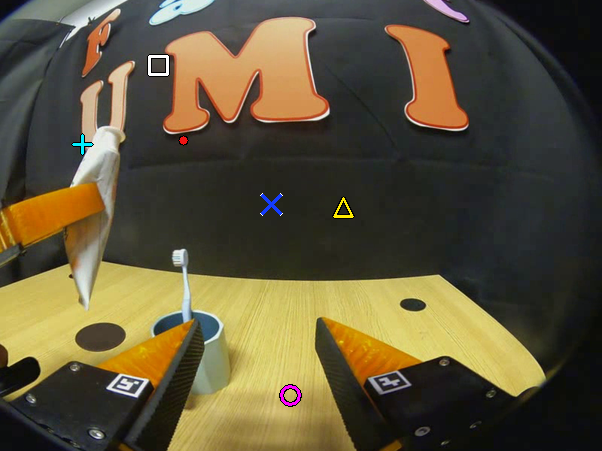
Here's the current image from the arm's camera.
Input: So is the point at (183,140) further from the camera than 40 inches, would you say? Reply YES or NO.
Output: NO
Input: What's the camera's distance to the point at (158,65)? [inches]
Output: 16.6 inches
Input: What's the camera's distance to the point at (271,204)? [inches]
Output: 20.5 inches
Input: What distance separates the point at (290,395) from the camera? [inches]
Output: 9.0 inches
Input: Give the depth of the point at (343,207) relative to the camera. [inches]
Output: 19.9 inches
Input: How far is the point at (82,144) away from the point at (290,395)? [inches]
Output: 38.1 inches
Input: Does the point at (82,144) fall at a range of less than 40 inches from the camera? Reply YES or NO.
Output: YES
